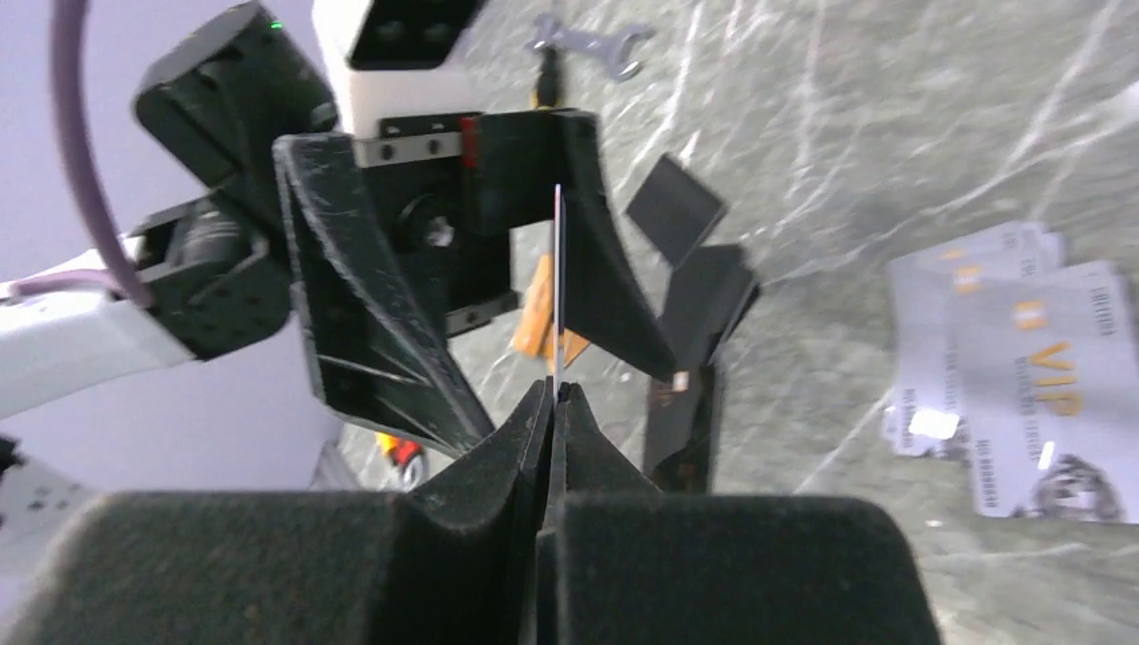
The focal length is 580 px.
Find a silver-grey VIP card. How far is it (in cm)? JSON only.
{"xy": [1045, 348], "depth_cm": 21.6}
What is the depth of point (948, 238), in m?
0.26
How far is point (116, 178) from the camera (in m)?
0.64
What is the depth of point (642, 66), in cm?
47.1
